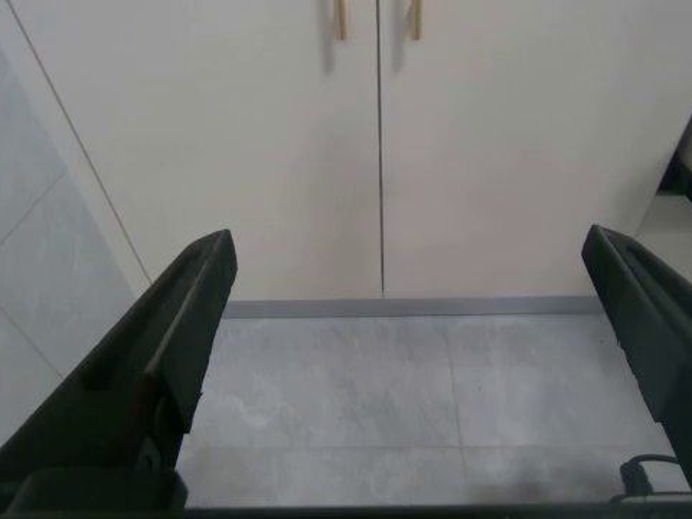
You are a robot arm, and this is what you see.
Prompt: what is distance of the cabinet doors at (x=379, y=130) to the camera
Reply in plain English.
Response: The distance between the camera and the cabinet doors at (x=379, y=130) comes out to 646 mm.

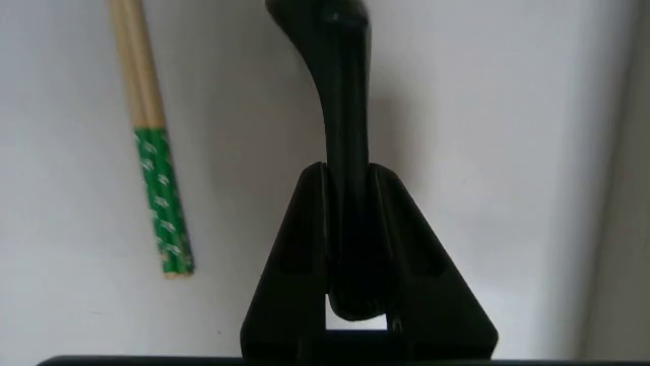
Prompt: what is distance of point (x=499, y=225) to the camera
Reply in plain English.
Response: The distance between the camera and point (x=499, y=225) comes out to 181 mm.

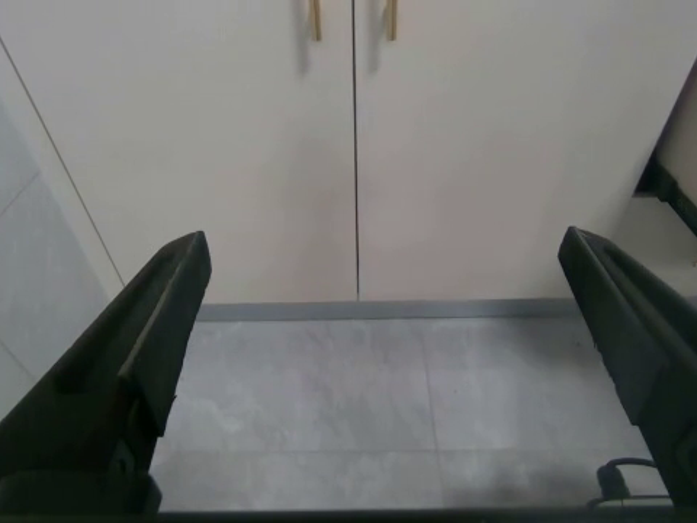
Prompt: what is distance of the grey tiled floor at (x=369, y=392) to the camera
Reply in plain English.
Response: The distance between the camera and the grey tiled floor at (x=369, y=392) comes out to 882 mm.

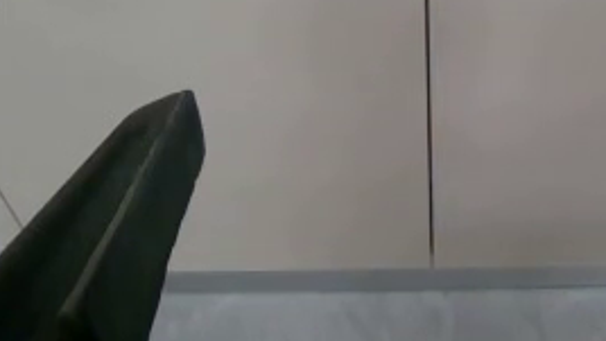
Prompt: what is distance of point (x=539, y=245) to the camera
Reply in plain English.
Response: The distance between the camera and point (x=539, y=245) comes out to 763 mm.

